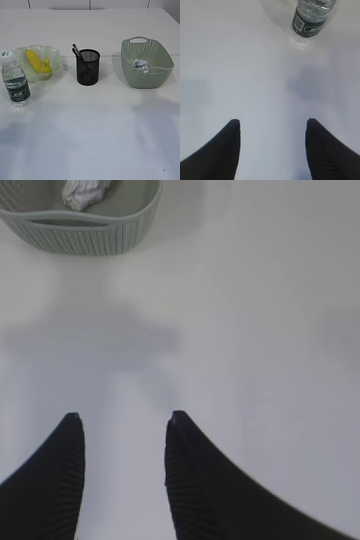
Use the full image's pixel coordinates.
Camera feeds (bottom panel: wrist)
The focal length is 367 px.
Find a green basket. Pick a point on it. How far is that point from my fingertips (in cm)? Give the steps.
Where the fingertips would meet: pixel (123, 422), depth ≈ 12.1 cm
Green basket: pixel (73, 232), depth ≈ 30.7 cm
Forward = object depth - fingertip depth = 30.7 - 12.1 = 18.6 cm
Right of the fingertips ≈ -4.3 cm
Down from the fingertips ≈ -12.0 cm
Distance = sqrt(forward^2 + right^2 + down^2) = sqrt(18.6^2 + (-4.3)^2 + (-12.0)^2) = 22.5 cm
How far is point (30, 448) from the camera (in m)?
0.34
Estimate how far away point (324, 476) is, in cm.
33.1
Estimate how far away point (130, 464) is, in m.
0.34
